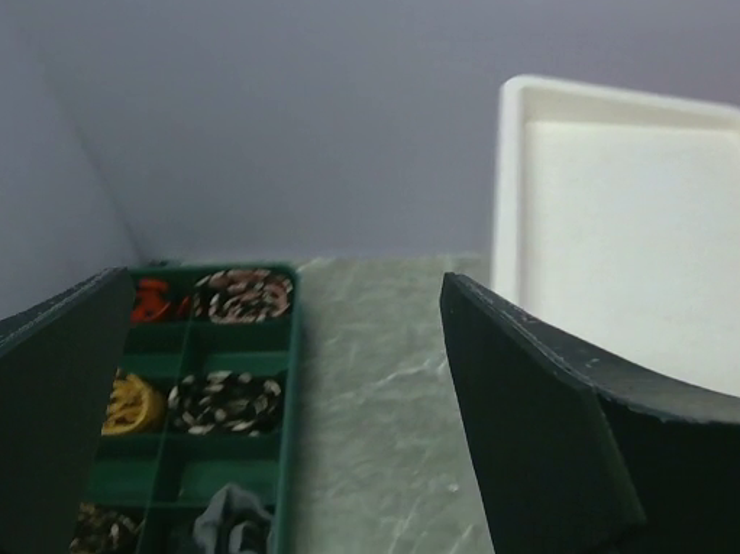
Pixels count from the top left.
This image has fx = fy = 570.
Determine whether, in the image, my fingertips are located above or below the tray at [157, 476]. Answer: Above.
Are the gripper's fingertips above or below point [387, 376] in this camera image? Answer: Above.
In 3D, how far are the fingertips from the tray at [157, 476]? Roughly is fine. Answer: 42 centimetres.
